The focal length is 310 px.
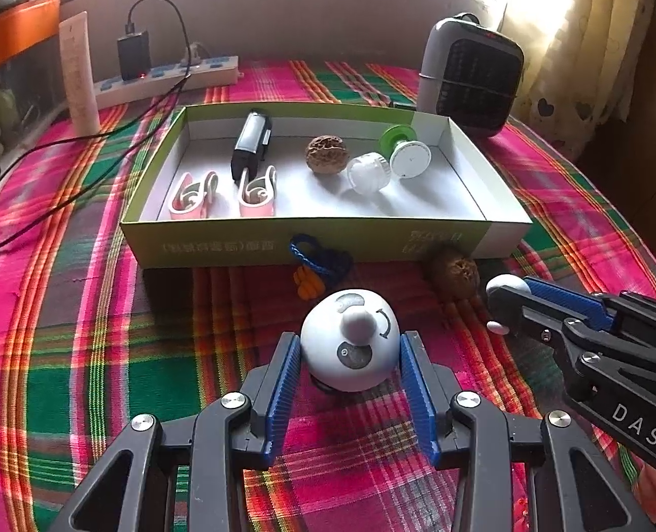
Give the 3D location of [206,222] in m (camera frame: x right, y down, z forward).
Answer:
(-0.057, -0.020, 0.137)

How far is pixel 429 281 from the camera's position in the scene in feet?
0.566

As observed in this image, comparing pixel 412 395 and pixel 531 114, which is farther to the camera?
pixel 531 114

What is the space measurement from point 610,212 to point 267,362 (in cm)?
42.8

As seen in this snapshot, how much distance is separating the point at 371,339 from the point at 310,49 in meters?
0.563

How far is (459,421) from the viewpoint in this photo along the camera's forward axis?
0.231 ft

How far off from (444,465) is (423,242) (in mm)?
125

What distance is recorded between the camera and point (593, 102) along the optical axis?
525 millimetres

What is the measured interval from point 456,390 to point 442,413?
0.013 m

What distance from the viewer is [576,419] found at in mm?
118

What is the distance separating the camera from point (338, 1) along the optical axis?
1.365ft

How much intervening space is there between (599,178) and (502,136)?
0.699m

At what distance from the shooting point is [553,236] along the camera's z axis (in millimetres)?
218

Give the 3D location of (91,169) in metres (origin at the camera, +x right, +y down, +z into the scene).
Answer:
(-0.215, -0.084, 0.212)

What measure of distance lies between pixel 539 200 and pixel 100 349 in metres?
0.359

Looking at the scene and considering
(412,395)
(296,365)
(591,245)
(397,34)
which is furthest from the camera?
(397,34)

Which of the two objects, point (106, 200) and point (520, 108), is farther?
point (520, 108)

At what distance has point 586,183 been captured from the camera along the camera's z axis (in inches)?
12.26

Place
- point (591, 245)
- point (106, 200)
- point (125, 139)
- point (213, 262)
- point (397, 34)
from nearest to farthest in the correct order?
point (213, 262), point (106, 200), point (591, 245), point (125, 139), point (397, 34)

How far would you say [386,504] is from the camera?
98 mm

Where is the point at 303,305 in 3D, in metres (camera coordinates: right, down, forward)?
(-0.012, 0.020, 0.155)

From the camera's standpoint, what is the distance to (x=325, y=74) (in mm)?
408
